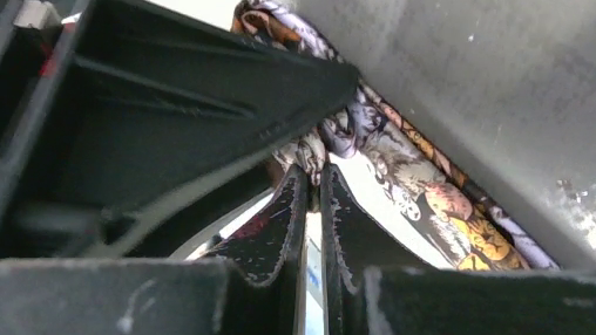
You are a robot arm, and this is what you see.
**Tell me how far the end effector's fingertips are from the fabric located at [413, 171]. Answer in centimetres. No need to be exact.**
3 cm.

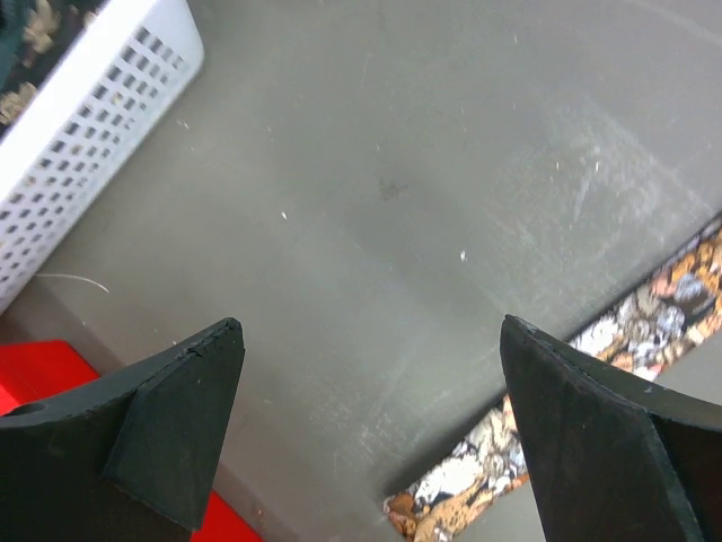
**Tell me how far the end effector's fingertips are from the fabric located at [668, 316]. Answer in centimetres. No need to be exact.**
18 cm.

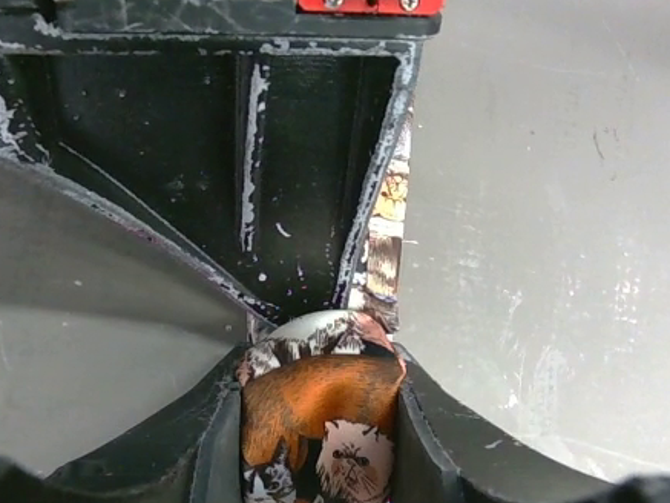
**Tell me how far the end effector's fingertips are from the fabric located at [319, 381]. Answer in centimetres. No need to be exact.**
4 cm.

